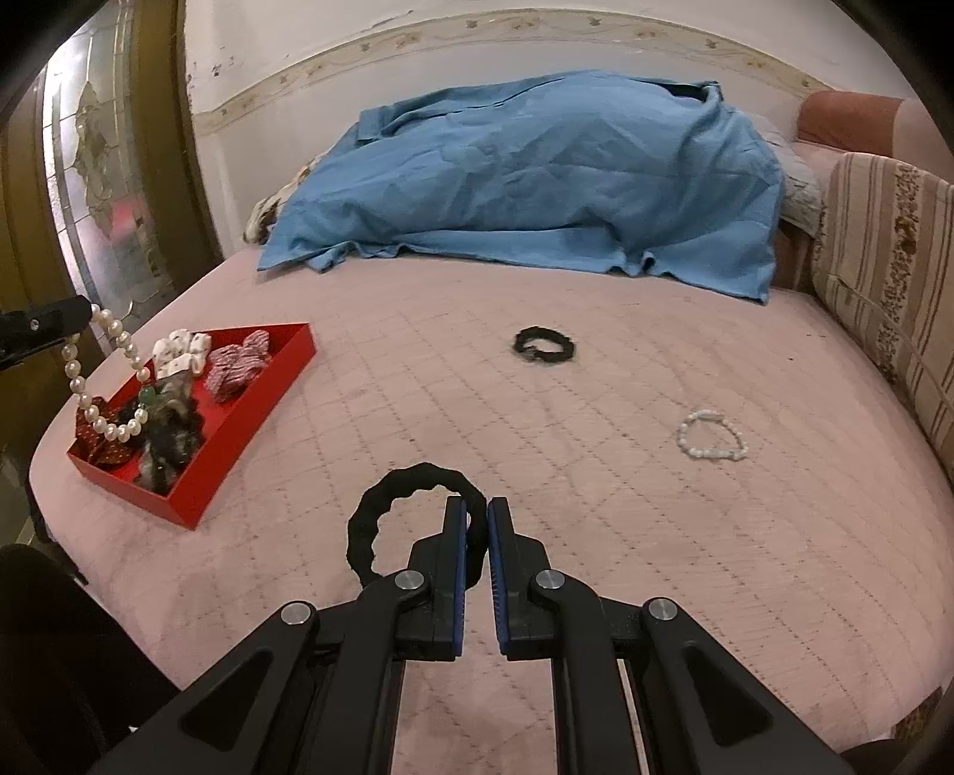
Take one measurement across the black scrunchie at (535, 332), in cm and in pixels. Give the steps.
True size ≈ 5.9 cm
Edges: (514, 339), (574, 350)
Size in pixels = √((574 - 514)² + (350 - 339)²) = 61 px
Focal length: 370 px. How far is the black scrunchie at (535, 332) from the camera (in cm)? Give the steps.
Depth = focal length · true size / size in pixels = 370 · 5.9 / 61 = 35.8 cm
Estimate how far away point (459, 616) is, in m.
0.07
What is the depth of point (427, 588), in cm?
7.1
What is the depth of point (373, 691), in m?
0.04
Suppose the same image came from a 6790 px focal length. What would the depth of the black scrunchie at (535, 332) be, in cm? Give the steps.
Depth = focal length · true size / size in pixels = 6790 · 5.9 / 61 = 656.7 cm
